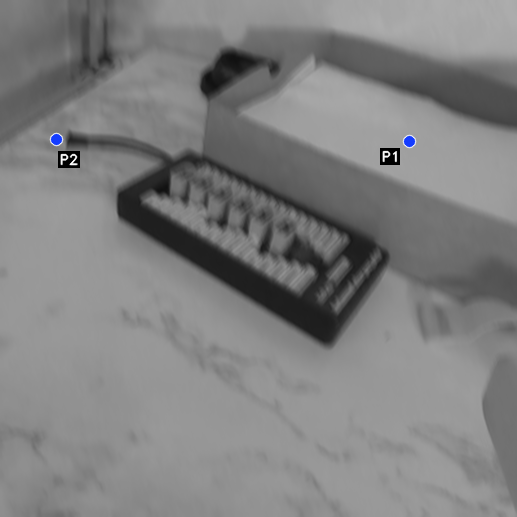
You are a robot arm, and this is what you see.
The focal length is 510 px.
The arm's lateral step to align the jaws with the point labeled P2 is 12.3 centimeters left.
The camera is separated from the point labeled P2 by 35.0 centimeters.
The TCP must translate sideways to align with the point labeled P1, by 11.9 centimeters right.
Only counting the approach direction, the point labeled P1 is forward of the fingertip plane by 26.0 centimeters.
